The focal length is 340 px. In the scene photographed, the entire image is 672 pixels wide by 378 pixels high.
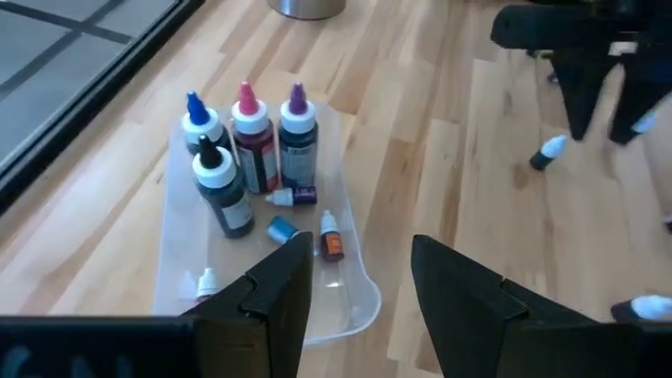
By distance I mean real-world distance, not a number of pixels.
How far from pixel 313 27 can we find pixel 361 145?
233 millimetres

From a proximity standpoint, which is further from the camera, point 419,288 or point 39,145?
point 39,145

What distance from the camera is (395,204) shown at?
0.353m

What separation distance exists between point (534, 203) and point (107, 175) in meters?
0.450

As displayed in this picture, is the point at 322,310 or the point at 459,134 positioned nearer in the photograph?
the point at 322,310

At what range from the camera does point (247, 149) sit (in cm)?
28.6

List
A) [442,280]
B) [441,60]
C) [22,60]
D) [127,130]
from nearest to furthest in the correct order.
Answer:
[442,280] → [127,130] → [441,60] → [22,60]

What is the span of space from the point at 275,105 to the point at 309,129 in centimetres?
15.2

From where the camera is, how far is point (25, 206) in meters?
0.314

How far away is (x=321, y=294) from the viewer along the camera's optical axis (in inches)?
11.65

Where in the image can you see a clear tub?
(352, 299)

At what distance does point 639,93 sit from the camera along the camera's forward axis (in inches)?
10.92

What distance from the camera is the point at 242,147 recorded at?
285mm

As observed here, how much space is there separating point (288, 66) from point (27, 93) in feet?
5.468

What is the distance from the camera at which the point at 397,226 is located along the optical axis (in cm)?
33.9

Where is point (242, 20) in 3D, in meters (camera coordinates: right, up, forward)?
(-0.143, 0.255, 0.501)

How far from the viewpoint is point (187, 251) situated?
30.5 cm

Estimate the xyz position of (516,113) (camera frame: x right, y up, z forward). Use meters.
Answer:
(0.234, 0.104, 0.445)
